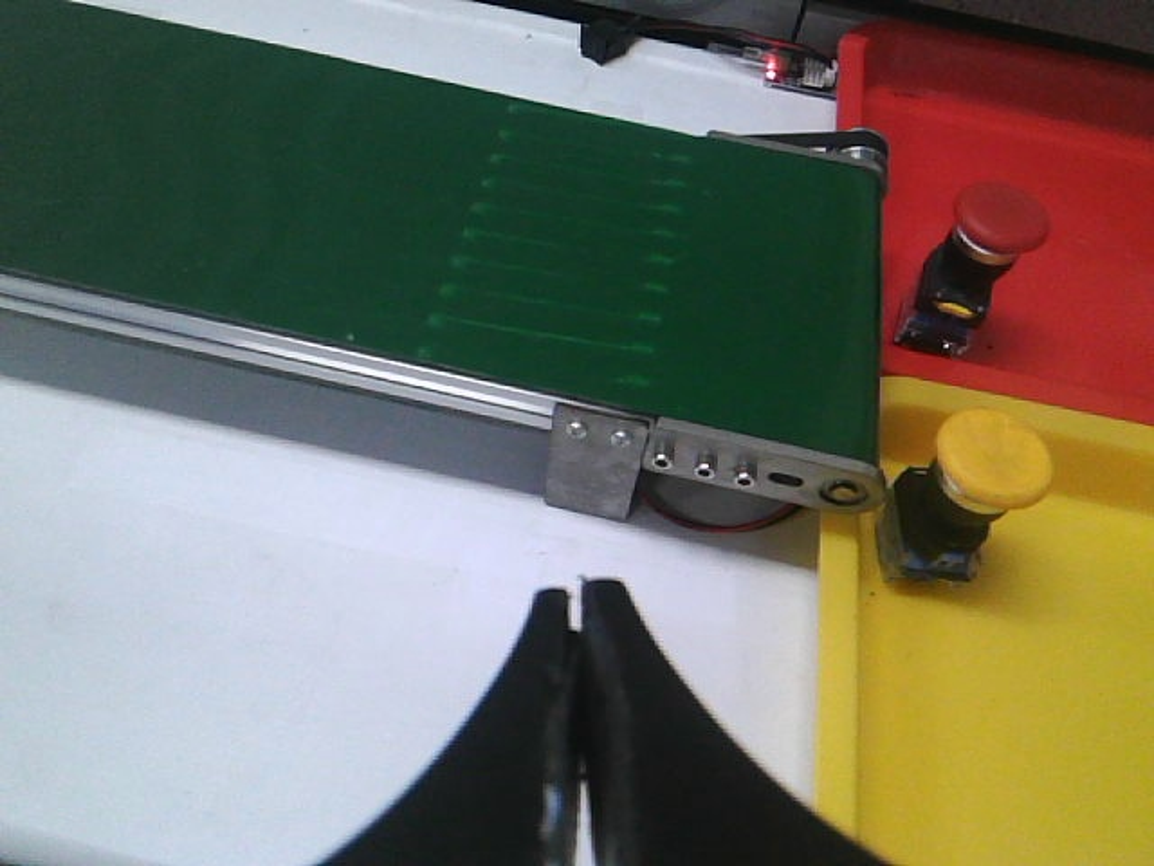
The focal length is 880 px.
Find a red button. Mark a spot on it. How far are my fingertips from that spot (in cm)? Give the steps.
Where the fingertips would meet: pixel (588, 654), depth ~ 11.7 cm
Red button: pixel (999, 217), depth ~ 36.1 cm
Forward = object depth - fingertip depth = 36.1 - 11.7 = 24.4 cm
Right of the fingertips ~ 16.8 cm
Down from the fingertips ~ -11.1 cm
Total distance = sqrt(forward**2 + right**2 + down**2) = sqrt(24.4**2 + 16.8**2 + (-11.1)**2) = 31.6 cm
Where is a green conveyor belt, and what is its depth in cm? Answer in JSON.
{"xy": [406, 217], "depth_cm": 34.3}
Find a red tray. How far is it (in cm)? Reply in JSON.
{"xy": [1055, 125], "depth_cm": 51.5}
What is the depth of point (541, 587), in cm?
33.9
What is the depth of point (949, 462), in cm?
29.0
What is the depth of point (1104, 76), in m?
0.495
